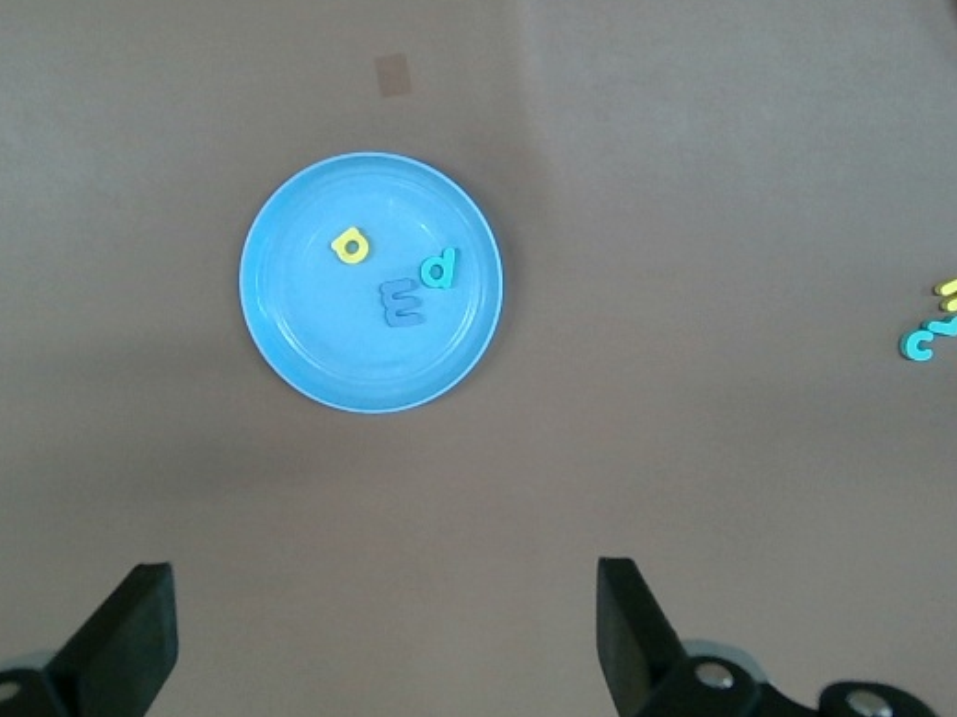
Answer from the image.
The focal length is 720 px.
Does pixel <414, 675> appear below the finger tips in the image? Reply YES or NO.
YES.
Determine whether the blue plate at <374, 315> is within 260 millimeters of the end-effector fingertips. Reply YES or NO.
NO.
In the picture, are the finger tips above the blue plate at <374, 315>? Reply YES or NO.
NO.
